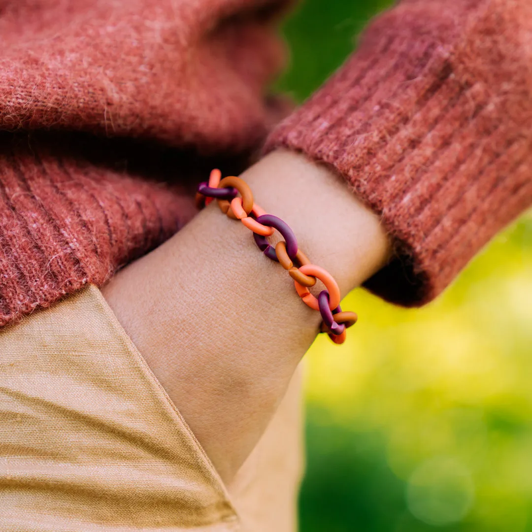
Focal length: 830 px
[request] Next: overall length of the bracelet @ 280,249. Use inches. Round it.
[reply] close to 3 in
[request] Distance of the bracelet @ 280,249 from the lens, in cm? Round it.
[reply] 28 cm or so.
